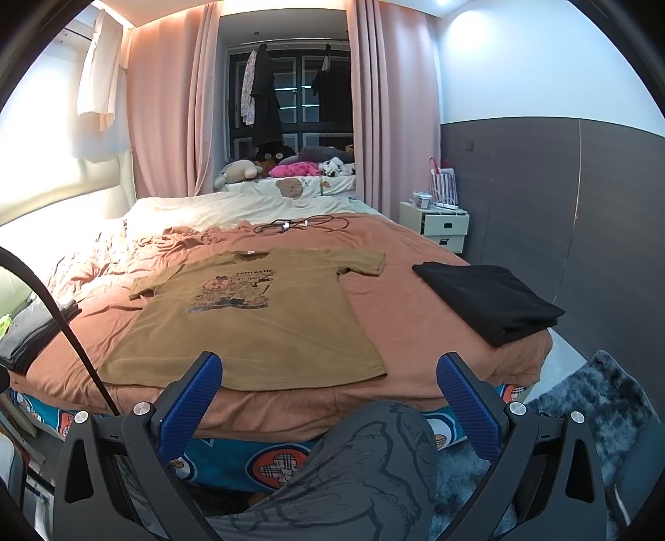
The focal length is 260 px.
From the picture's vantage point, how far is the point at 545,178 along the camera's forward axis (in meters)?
1.07

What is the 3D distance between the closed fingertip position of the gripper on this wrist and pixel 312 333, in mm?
264

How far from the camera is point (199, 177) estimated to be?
1.58 metres

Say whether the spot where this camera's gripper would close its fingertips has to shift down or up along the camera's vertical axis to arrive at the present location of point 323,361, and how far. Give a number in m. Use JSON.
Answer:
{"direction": "down", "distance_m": 0.063}

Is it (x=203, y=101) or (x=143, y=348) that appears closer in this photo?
(x=143, y=348)

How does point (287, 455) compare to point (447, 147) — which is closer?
point (287, 455)

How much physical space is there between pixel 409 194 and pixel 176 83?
6.446 feet

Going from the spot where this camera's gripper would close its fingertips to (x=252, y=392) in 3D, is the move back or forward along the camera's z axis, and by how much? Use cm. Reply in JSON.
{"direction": "forward", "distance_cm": 17.7}

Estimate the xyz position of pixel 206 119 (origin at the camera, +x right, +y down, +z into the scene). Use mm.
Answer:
(-854, -1119, 1427)

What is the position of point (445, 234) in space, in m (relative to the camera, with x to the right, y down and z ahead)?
(0.780, -0.338, 1.695)

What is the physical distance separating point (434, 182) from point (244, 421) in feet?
6.57

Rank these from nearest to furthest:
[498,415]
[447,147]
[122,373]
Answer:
[498,415] → [122,373] → [447,147]

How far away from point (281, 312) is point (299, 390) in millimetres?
177

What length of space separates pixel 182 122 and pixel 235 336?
1847mm

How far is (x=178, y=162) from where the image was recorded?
1532 millimetres

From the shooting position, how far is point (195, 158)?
1.56m

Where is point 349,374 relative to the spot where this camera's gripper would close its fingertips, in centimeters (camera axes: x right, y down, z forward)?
(2.1, 7.7, 19.4)

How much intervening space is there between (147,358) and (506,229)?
1.90 meters

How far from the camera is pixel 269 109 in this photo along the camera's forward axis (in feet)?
5.86

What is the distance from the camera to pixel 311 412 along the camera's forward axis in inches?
12.29

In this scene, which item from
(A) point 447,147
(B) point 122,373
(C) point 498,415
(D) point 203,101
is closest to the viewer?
(C) point 498,415

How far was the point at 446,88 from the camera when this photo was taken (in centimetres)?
164.2

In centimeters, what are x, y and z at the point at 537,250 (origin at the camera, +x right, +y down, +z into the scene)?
(120.7, -19.8, 122.3)

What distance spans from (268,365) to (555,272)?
1529mm

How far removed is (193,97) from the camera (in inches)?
52.95

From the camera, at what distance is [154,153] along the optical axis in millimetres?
1480

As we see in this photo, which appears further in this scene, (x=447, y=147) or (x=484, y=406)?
(x=447, y=147)
